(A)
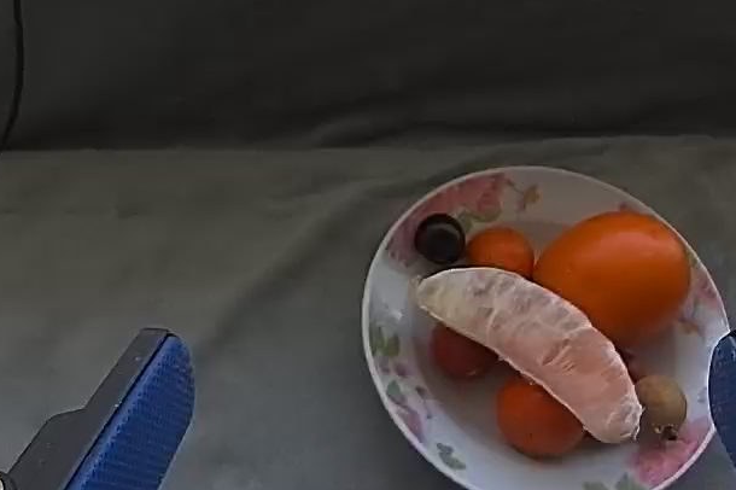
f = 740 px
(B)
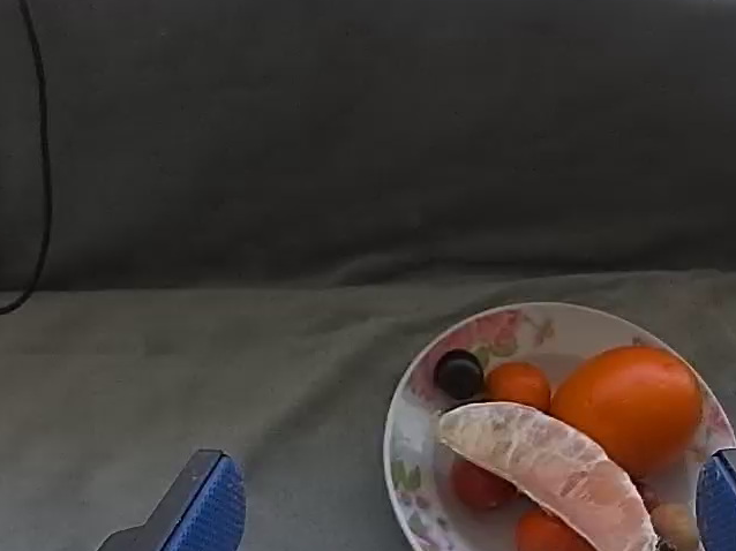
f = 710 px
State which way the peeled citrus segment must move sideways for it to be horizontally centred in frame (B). Left.
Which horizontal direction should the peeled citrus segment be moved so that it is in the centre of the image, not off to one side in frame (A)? Left.
